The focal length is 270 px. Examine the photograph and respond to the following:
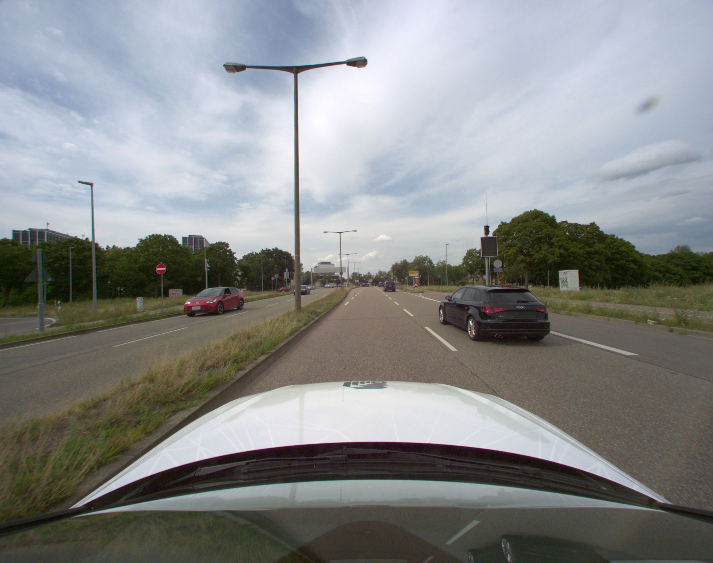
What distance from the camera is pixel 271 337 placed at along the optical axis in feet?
18.7

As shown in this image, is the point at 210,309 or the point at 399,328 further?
the point at 210,309

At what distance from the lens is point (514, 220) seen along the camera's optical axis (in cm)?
4093

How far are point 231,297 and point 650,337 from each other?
18210mm

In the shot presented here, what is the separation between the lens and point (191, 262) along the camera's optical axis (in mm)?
53044

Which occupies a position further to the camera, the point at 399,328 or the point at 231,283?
the point at 231,283

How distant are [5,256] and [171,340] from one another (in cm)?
4817

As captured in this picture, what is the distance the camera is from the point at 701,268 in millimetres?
78341

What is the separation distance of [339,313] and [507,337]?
8328 mm

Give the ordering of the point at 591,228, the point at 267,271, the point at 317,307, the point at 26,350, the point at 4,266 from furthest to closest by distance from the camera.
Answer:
the point at 267,271
the point at 591,228
the point at 4,266
the point at 317,307
the point at 26,350

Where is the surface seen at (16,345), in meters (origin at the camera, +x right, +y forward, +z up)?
(-10.79, 8.34, -2.03)

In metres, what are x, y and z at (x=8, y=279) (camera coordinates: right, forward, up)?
(-43.47, 32.89, 0.10)

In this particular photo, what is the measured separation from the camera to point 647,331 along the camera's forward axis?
777 centimetres

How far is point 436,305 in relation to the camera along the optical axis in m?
17.2

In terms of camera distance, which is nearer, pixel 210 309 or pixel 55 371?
pixel 55 371

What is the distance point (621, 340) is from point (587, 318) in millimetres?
4473

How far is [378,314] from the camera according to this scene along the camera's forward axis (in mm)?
12526

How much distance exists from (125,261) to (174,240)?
26.9 feet

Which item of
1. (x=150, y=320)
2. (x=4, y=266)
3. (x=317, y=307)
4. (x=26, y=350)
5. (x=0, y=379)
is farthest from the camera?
(x=4, y=266)

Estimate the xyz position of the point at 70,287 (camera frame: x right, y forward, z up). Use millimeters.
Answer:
(-50868, 46666, -1258)

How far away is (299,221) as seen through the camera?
34.2ft

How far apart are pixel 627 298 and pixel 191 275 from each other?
61.6 m

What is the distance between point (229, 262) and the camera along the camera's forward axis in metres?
56.4
